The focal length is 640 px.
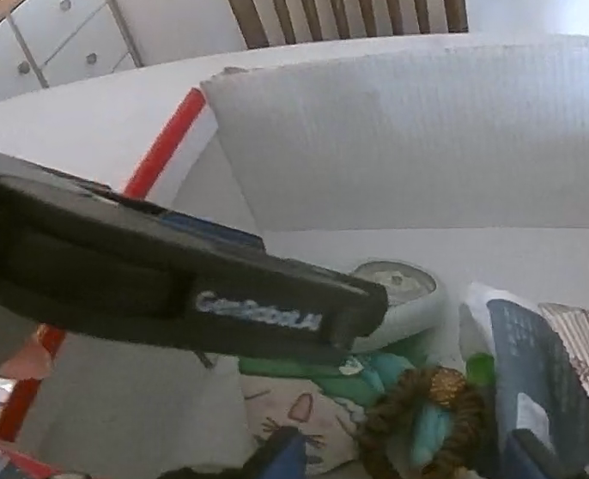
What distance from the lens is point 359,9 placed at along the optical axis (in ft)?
3.81

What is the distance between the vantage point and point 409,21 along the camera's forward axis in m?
1.14

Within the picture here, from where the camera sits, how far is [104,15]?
1306 mm

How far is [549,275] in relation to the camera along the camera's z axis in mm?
303

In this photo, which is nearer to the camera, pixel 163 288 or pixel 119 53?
pixel 163 288

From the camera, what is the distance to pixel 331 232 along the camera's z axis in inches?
14.60

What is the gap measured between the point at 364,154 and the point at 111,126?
12.80 inches

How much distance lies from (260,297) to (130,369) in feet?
0.52

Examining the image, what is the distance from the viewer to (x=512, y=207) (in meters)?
0.32

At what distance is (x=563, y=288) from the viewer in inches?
11.56

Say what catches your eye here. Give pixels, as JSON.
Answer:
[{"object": "braided ring", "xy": [426, 438]}]

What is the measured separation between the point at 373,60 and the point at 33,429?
213 millimetres

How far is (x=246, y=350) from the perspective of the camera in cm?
13.1

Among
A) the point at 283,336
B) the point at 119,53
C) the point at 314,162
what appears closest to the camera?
the point at 283,336

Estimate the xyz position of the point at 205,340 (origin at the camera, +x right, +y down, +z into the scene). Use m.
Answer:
(-0.018, 0.019, 0.123)

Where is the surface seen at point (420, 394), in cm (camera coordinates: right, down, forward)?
(4.9, 6.1, 24.2)

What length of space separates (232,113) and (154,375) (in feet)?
0.46
